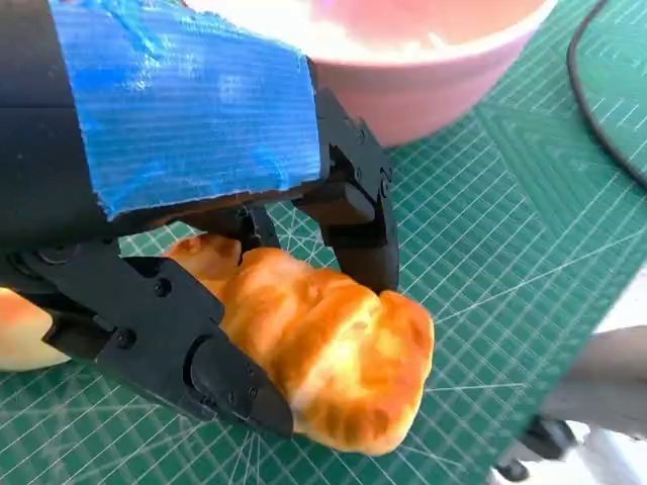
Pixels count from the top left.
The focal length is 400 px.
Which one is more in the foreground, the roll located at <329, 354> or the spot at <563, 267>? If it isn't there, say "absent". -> The roll located at <329, 354>
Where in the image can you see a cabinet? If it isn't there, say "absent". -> absent
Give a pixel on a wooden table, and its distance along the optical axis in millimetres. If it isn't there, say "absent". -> absent
